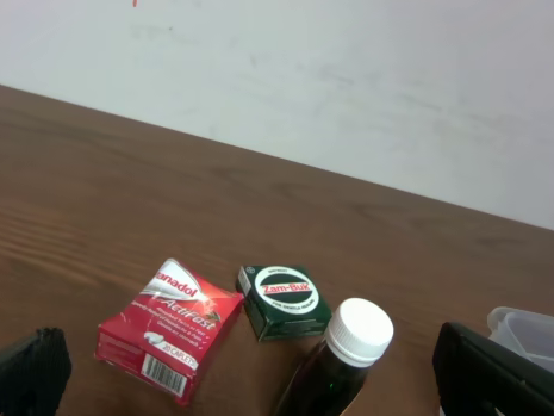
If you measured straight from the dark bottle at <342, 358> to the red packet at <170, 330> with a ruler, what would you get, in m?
Straight line: 0.12 m.
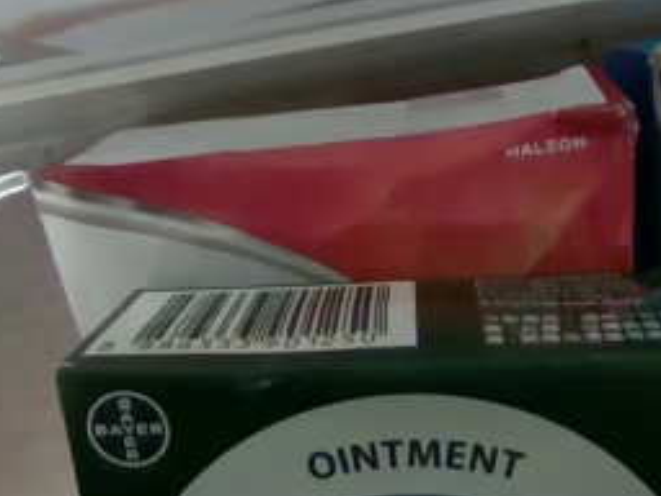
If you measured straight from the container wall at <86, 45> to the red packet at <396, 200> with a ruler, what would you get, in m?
Straight line: 0.06 m.
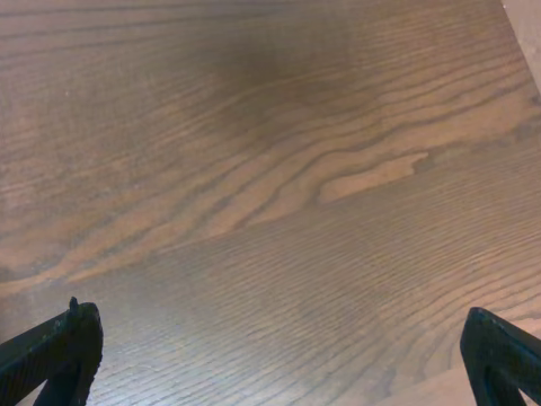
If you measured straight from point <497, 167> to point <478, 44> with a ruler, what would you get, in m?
Straight line: 0.14 m.
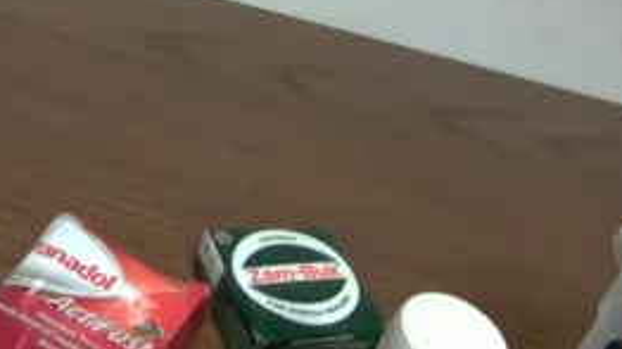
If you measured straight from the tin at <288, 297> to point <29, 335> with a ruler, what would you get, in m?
Straight line: 0.11 m.
